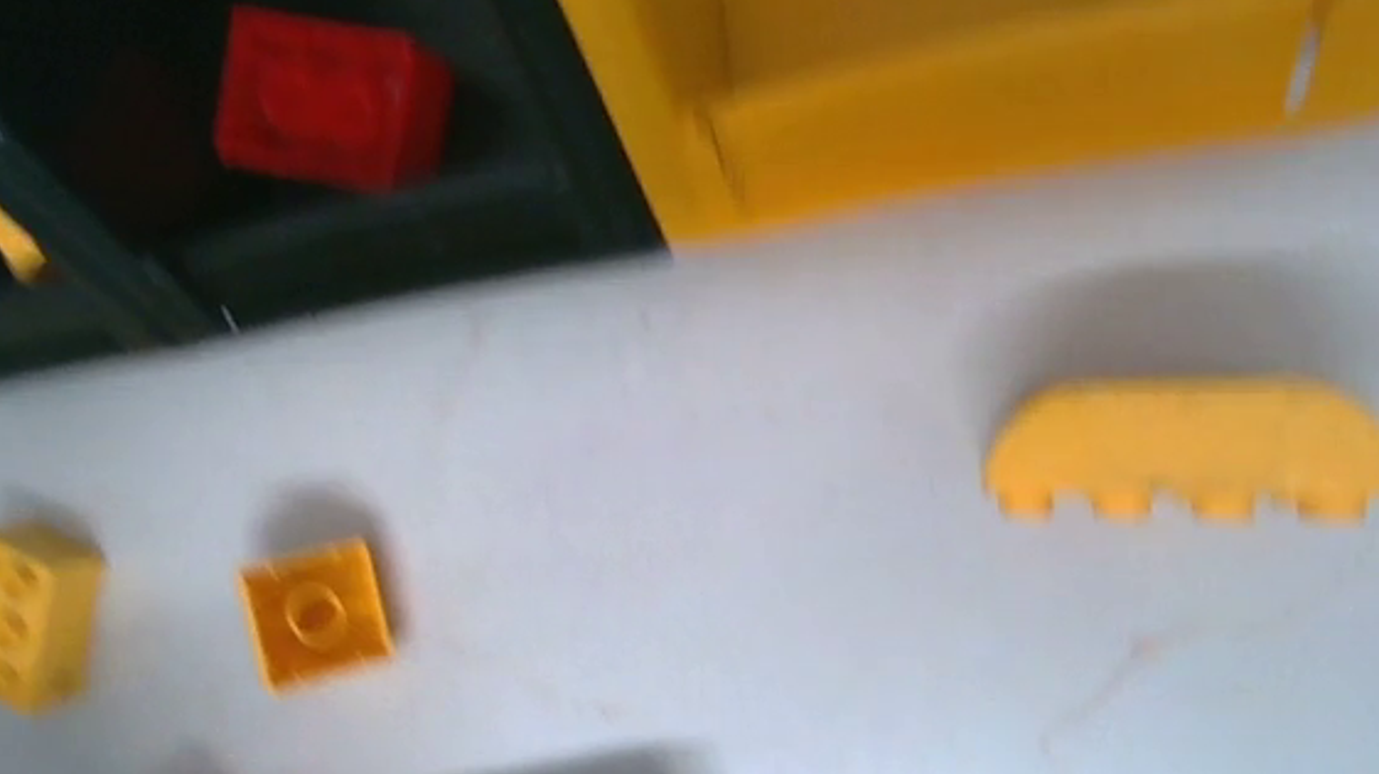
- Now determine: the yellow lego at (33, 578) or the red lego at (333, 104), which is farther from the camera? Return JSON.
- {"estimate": "yellow lego"}
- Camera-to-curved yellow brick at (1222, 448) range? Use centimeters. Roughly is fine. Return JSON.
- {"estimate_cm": 16}
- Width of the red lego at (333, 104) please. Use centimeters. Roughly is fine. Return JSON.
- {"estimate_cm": 3}
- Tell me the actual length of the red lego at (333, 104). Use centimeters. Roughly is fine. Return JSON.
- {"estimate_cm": 5}
